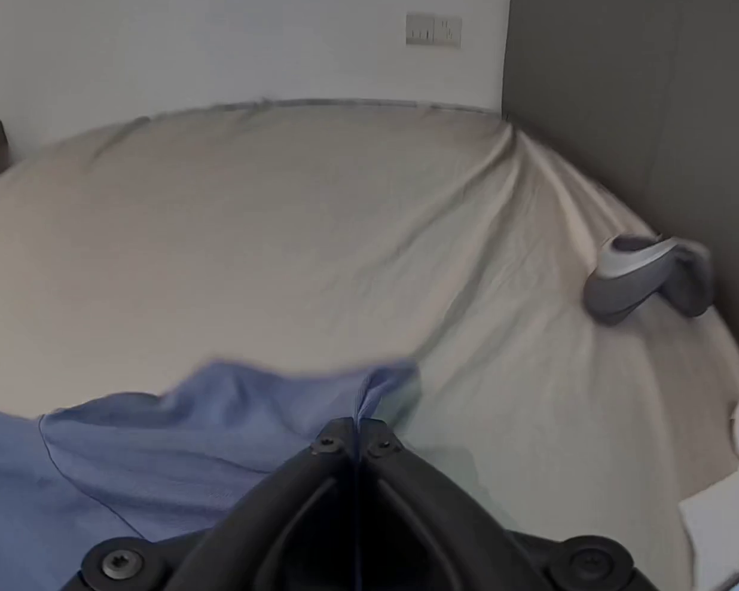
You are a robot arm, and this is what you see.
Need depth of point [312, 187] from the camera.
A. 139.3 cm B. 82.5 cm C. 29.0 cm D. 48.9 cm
D. 48.9 cm
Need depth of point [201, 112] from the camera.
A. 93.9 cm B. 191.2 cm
A. 93.9 cm
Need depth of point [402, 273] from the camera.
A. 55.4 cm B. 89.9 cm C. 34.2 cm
C. 34.2 cm
